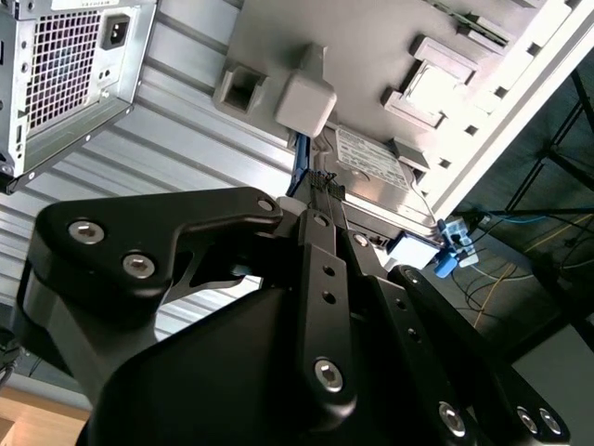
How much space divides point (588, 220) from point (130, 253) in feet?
5.37

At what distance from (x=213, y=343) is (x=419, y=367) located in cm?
4.2

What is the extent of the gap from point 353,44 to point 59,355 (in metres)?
0.31

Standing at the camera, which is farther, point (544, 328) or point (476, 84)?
point (544, 328)

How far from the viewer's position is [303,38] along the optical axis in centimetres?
31.0

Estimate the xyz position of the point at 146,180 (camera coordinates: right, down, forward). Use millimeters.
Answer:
(-162, -44, 398)

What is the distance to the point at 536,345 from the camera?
160.6cm

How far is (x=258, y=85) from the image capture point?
11.66 inches

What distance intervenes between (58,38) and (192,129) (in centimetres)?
15.2

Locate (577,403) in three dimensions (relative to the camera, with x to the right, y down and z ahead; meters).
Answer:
(1.069, 0.691, 1.379)

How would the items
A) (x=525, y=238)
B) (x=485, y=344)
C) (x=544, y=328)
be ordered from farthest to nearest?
(x=544, y=328) → (x=525, y=238) → (x=485, y=344)

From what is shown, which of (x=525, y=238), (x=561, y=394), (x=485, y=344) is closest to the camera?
(x=485, y=344)

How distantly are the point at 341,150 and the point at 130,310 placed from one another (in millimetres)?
232

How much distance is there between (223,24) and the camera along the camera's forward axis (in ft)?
1.02

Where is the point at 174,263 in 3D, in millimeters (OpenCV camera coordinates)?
(-25, 9, 77)

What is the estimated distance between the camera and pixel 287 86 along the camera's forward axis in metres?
0.20

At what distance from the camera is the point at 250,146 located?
37.1 cm

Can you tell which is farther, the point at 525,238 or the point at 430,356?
the point at 525,238

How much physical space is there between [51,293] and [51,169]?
1.308ft

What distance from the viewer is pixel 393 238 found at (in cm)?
23.6

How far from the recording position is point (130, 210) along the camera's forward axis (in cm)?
8.3

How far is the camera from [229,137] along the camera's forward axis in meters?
0.37

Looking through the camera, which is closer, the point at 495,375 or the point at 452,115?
the point at 495,375
